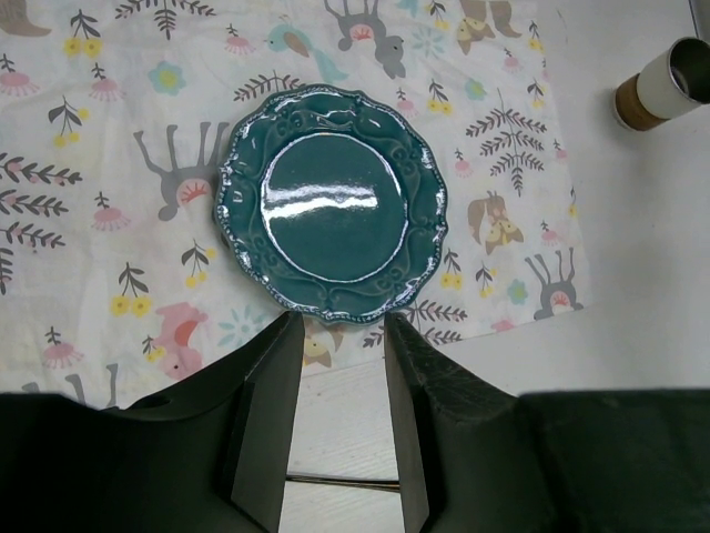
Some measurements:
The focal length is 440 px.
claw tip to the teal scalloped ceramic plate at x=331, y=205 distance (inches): 9.4
